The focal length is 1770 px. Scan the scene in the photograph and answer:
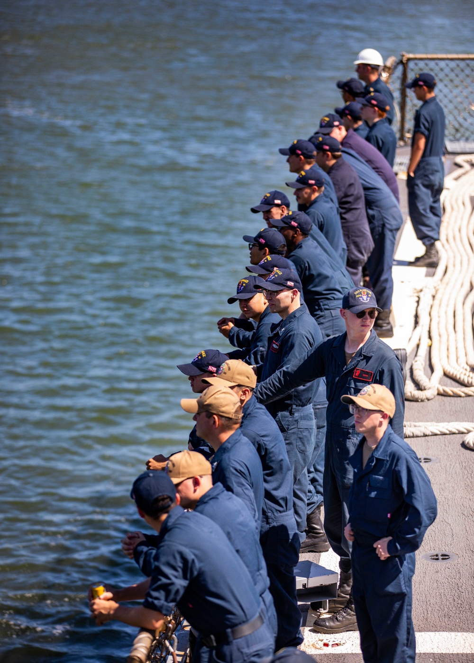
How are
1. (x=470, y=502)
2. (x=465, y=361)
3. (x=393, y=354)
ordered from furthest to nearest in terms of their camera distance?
1. (x=465, y=361)
2. (x=470, y=502)
3. (x=393, y=354)

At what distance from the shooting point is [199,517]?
7.23 metres

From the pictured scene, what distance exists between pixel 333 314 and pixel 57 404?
59.6 feet

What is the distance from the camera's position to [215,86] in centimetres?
7419

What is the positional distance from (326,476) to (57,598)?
10624 millimetres

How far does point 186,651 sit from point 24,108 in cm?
5996

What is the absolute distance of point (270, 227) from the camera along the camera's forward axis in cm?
1445

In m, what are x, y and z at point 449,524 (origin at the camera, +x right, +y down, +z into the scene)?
(1.45, 1.32, 12.10)

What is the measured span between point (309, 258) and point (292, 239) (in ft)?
1.19

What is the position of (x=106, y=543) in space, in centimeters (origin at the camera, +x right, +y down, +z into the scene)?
(-168, 273, 2281)

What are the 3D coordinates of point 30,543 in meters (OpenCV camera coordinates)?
(-2.72, 2.80, 23.30)

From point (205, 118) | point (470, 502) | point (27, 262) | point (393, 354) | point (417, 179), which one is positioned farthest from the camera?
point (205, 118)

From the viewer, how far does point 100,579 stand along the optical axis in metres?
21.1

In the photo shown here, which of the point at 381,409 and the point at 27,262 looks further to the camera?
the point at 27,262

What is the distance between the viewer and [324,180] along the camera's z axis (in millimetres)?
15242

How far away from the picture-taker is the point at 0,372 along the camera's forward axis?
33062mm

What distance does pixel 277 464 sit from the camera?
9492 millimetres

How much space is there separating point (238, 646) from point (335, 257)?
7.69 meters

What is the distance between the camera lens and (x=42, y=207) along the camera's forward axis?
49.5 metres

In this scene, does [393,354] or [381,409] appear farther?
[393,354]

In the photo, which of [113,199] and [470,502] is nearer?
[470,502]

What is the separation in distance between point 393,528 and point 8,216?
4032cm

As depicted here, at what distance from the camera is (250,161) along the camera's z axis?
55219 millimetres
